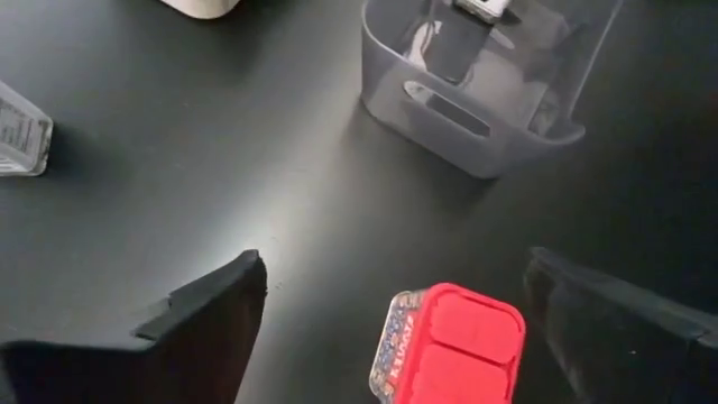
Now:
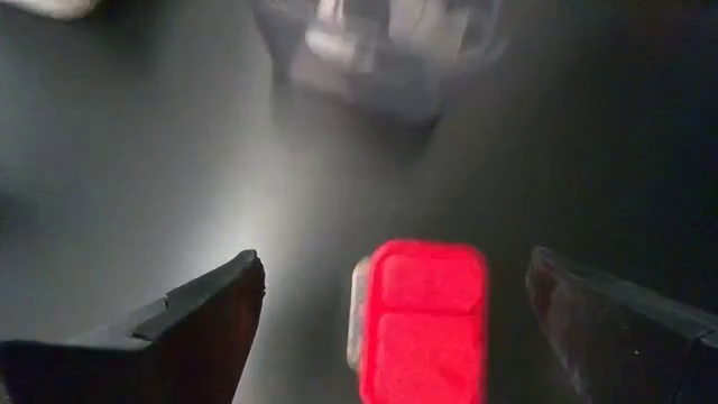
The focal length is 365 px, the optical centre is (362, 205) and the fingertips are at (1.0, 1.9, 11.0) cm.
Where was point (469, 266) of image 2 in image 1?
[512, 322]
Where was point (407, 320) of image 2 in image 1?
[449, 357]
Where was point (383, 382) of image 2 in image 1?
out of view
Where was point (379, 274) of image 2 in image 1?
[430, 309]
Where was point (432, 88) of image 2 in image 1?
[501, 151]
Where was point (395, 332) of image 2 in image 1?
[436, 366]
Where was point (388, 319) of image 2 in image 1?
[432, 352]
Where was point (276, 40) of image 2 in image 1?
[369, 73]
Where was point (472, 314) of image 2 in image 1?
[508, 366]
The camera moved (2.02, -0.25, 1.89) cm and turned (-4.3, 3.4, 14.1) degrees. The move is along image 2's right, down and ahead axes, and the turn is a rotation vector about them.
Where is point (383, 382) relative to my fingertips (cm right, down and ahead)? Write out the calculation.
Match in image 1: out of view, so can't triangulate
Estimated depth ≈ 14.5 cm
Right of the camera = (x - centre x) * depth / focal length = (383 - 362) * 14.5 / 365 = 0.8 cm
Down from the camera = (y - centre y) * depth / focal length = (382 - 205) * 14.5 / 365 = 7.0 cm
Offset = (right, down, depth) - fingertips = (0.8, 7.0, 14.5) - (1.0, 1.9, 11.0) = (-0.2, 5.1, 3.5) cm
Between the fingers? no
